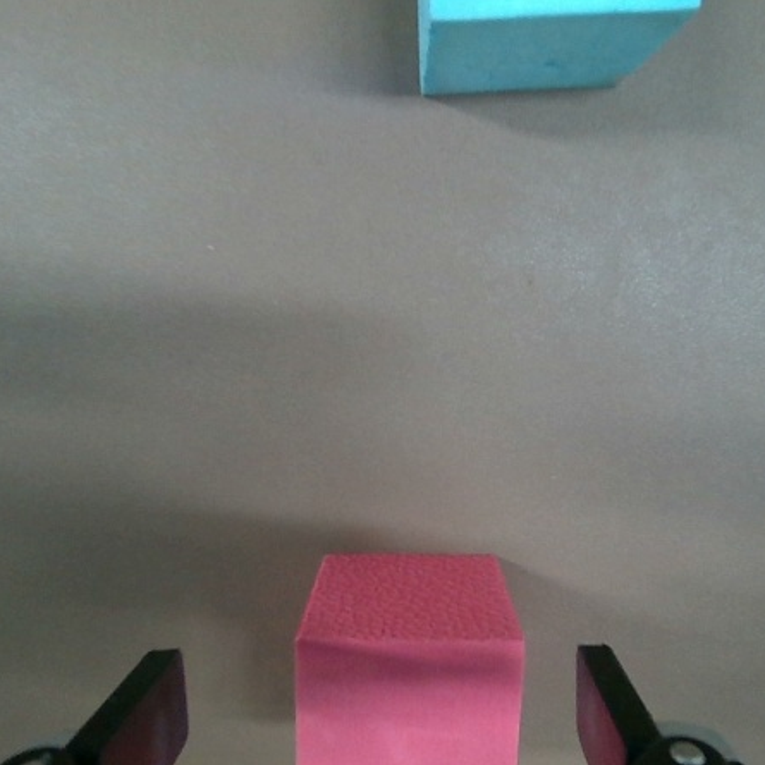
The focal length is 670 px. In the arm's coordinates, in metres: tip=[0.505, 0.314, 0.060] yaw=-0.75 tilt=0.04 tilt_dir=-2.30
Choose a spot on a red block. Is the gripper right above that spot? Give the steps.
Red block: at (410, 688)
Going straight down, the gripper lands at: (383, 653)
Offset right in the image ≈ 0.006 m
Offset up in the image ≈ -0.009 m
Image right, in the arm's axes = (cos(yaw), sin(yaw)) = (cos(-0.75), sin(-0.75)) = (0.732, -0.682)
Image up, in the arm's axes = (-sin(yaw), cos(yaw)) = (0.682, 0.732)
Move = offset right * image right + offset up * image up = 0.006 * (0.732, -0.682) + (-0.009) * (0.682, 0.732) = (-0.002, -0.011) m
Goal = tip + move = (0.505, 0.314) + (-0.002, -0.011) = (0.503, 0.303) m
Distance to move = sqrt((-0.002)^2 + (-0.011)^2) = 0.011 m
Lined up (within 0.02 m)? 0.011 < 0.02, so yes
